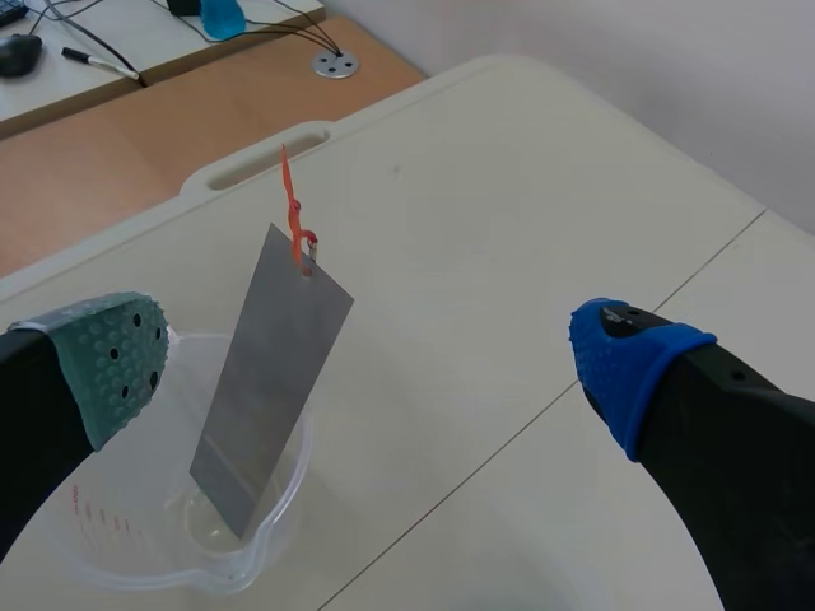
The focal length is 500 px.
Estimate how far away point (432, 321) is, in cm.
30.7
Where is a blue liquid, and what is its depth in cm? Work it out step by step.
Position in the image: (224, 24)
Edge pixels: (201, 19), (245, 19)
Apparent size = 245 − 201 = 44 px
Real size ≈ 6.8 cm
Distance = focal length × real size ÷ apparent size = 500 × 6.8 ÷ 44 = 77.3 cm
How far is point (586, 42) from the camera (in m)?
0.567
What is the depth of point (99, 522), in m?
0.236
